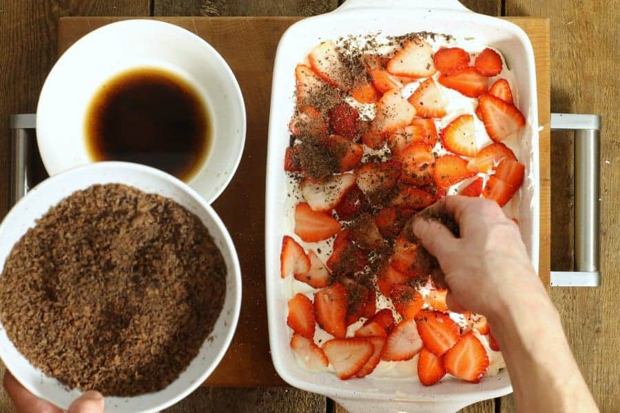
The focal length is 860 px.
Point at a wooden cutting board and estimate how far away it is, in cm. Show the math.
Location: (251, 172)
Edges: (61, 51), (547, 124)
Apparent size = √((547 - 61)² + (124 - 51)²) = 491 px
True size ≈ 43.1 cm
Depth = focal length · true size / apparent size = 860 · 43.1 / 491 = 75.5 cm
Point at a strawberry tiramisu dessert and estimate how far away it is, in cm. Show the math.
Location: (371, 193)
Edges: (366, 374), (415, 33)
Apparent size = √((415 - 366)² + (374 - 33)²) = 345 px
True size ≈ 29.0 cm
Depth = focal length · true size / apparent size = 860 · 29.0 / 345 = 72.3 cm
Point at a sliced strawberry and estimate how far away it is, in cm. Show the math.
Location: (332, 309)
Edges: (330, 286), (335, 336)
Apparent size = √((335 - 330)² + (336 - 286)²) = 50 px
True size ≈ 4.2 cm
Depth = focal length · true size / apparent size = 860 · 4.2 / 50 = 72.2 cm
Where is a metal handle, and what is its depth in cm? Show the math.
Location: (583, 199)
Edges: (583, 115), (584, 286)
Apparent size = √((584 - 583)² + (286 - 115)²) = 171 px
True size ≈ 15.5 cm
Depth = focal length · true size / apparent size = 860 · 15.5 / 171 = 78.0 cm
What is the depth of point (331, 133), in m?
0.729
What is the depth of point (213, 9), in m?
0.828
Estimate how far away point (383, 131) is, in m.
0.725
